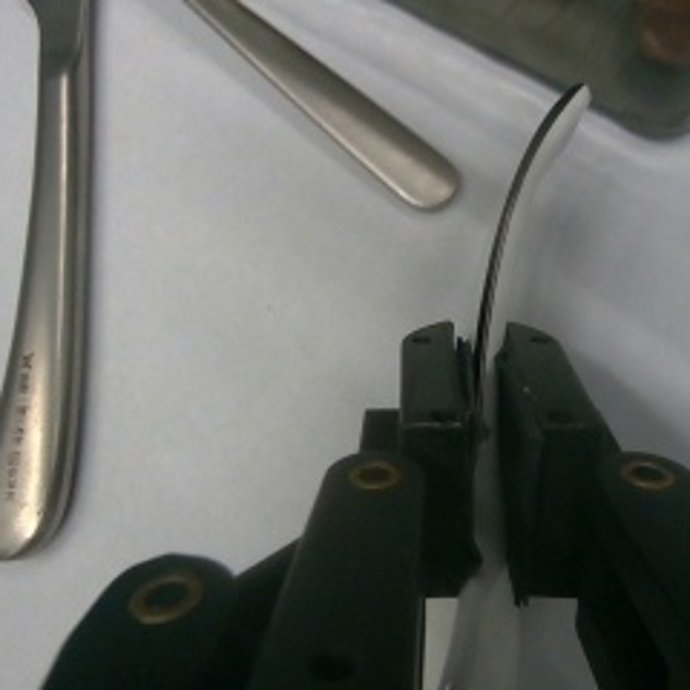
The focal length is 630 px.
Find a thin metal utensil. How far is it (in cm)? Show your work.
Position in the image: (386, 148)
Opposite edges: (309, 113), (337, 77)
Apparent span = √((337 − 309)² + (113 − 77)²) = 46 px
Actual span ≈ 1.0 cm
Distance from the camera = focal length × actual span / apparent span = 630 × 1.0 / 46 = 13.7 cm
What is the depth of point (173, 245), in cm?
13.6
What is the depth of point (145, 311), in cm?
13.3
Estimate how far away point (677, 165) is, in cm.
13.1
